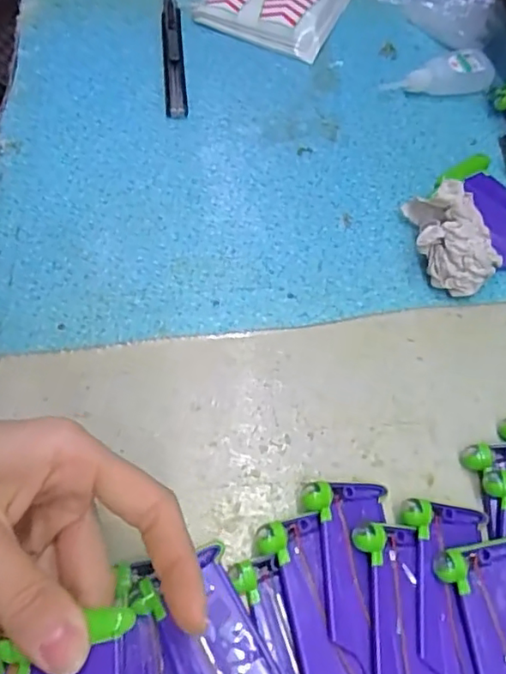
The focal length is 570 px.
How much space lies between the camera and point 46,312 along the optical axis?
318 millimetres

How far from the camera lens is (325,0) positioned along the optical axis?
1.443ft

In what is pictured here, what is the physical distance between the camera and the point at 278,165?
37.9 centimetres

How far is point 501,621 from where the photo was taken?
10.06 inches

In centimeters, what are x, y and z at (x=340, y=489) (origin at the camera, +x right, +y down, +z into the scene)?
(4.1, 7.2, 27.8)

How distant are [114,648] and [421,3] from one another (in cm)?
50.0

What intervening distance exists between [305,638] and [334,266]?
0.199 metres

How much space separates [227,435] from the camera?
295 mm

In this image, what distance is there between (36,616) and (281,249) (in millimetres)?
234

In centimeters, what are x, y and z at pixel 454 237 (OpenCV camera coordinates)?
(11.4, -5.7, 32.1)

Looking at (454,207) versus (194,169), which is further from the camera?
(194,169)

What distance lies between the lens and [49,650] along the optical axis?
0.603 feet

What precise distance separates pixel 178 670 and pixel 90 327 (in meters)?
0.169

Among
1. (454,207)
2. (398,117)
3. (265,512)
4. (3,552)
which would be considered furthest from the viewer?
(398,117)

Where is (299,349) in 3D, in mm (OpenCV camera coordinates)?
(26, 6, 319)

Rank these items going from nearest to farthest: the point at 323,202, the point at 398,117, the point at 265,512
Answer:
the point at 265,512 → the point at 323,202 → the point at 398,117

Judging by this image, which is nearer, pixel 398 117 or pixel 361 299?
pixel 361 299

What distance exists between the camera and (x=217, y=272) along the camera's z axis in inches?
13.34

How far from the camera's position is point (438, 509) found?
0.905ft

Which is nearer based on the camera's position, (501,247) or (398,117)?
(501,247)

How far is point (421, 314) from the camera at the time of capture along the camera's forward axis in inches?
13.23

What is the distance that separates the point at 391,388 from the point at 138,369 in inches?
5.39

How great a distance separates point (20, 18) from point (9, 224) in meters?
0.201
